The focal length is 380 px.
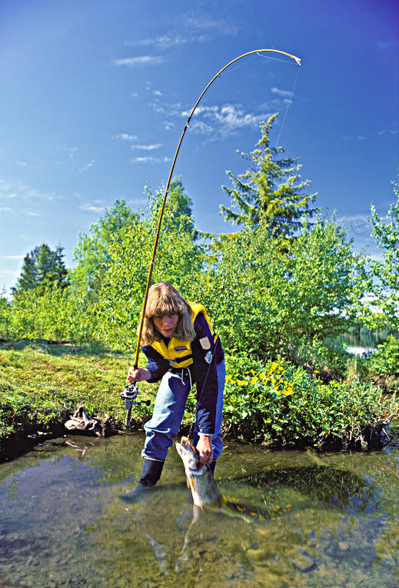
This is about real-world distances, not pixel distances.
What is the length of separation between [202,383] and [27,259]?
59146 mm

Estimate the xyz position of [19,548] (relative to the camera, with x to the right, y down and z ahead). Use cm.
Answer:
(-124, 176, 260)

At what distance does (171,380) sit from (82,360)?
8.97m

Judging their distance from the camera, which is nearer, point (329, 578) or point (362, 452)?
point (329, 578)

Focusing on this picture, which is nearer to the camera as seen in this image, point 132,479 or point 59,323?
point 132,479

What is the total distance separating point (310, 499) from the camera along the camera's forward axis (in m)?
3.72

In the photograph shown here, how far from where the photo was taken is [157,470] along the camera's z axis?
3564 millimetres

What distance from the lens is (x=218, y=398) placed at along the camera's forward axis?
344 centimetres

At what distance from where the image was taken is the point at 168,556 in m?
2.61

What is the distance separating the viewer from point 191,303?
3.53 m

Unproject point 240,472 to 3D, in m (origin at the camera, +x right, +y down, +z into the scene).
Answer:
(0.48, 2.09, 4.41)

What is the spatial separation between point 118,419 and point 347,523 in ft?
12.2

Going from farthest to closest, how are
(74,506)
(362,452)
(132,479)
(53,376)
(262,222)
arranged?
(262,222)
(53,376)
(362,452)
(132,479)
(74,506)

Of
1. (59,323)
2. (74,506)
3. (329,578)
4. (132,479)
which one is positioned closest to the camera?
(329,578)

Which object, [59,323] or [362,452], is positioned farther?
[59,323]

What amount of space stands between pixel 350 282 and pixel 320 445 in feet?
29.1

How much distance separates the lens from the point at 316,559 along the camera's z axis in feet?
8.76

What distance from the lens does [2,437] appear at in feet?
15.6

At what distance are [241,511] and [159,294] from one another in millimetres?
2032

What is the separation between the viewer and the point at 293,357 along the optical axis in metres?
10.7

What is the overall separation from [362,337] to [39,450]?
45.7ft

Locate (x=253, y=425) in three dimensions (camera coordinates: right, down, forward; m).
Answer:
(0.82, 2.00, 5.71)

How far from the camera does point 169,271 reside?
342 inches
